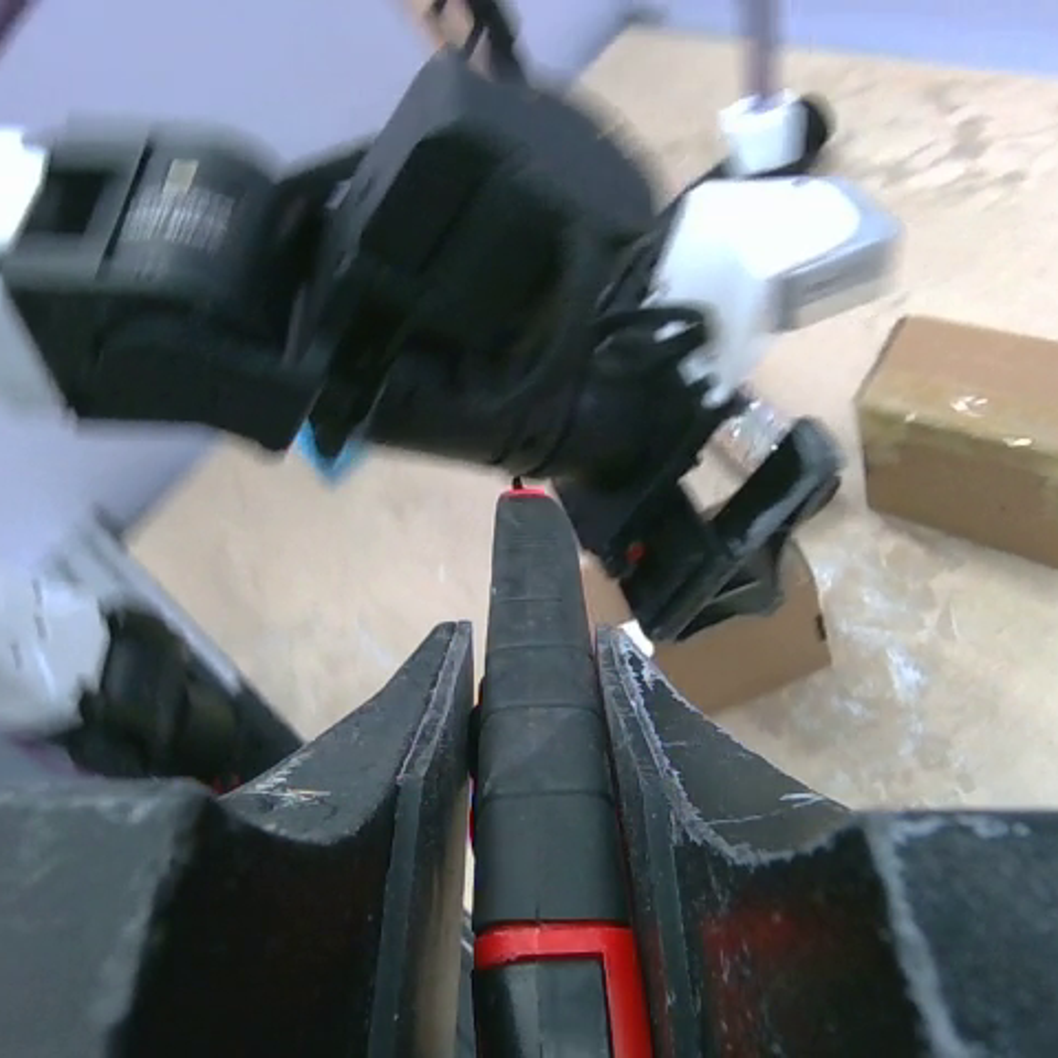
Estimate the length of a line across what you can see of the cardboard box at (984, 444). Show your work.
Real span ≈ 11.0 cm
Edges: (957, 534), (1019, 336)
Span in the image = √((1019 − 957)² + (534 − 336)²) = 207 px
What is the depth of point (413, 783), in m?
0.082
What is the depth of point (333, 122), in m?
0.740
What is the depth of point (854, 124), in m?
0.678
